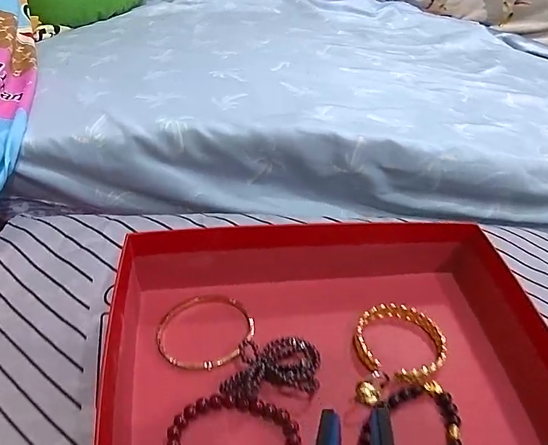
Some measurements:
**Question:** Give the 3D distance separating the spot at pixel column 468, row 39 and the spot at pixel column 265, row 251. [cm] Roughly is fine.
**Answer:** 87cm

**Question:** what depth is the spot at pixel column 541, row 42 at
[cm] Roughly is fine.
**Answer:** 102cm

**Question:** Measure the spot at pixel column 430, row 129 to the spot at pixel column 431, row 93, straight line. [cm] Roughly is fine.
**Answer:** 13cm

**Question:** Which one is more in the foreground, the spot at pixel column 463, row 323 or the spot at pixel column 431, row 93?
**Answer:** the spot at pixel column 463, row 323

